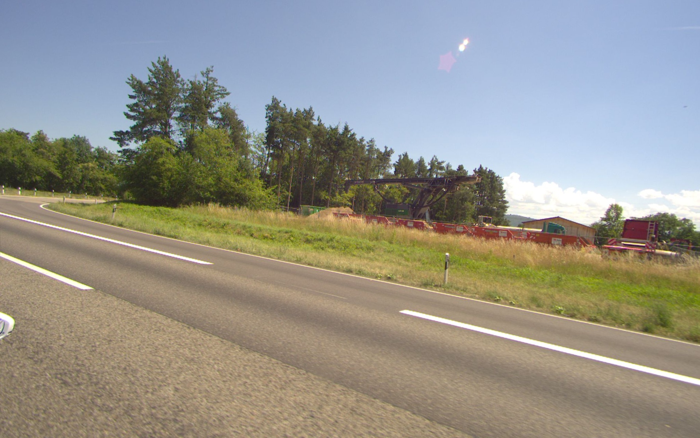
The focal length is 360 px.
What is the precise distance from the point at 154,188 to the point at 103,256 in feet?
121

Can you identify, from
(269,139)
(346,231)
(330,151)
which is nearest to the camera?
(346,231)

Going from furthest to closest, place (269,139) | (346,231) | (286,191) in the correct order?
(286,191), (269,139), (346,231)

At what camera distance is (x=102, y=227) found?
18.2 metres

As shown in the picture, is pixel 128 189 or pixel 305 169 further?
pixel 305 169

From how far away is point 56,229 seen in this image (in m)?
14.3

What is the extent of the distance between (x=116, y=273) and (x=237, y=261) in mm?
4423

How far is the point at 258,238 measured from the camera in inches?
886

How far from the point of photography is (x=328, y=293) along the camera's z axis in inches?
321

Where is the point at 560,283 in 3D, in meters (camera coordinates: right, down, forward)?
(8.15, 2.03, 14.04)

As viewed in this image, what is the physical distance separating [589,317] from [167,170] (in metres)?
44.7

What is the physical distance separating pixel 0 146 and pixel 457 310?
81.9 meters

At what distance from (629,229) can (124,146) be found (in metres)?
56.0

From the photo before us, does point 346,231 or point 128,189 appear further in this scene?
point 128,189

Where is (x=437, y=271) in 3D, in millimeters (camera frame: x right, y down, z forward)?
(3737, 1760, 15650)

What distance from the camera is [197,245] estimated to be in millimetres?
15465

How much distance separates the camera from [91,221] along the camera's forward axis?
21.4 metres

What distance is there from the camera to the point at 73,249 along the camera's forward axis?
32.1 feet

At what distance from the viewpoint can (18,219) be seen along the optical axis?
1658 cm

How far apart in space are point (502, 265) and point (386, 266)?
20.1 ft

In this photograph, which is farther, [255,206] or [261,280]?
[255,206]

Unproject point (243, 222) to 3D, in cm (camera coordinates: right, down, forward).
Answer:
(-848, -45, 2828)

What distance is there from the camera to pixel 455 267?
1630 centimetres
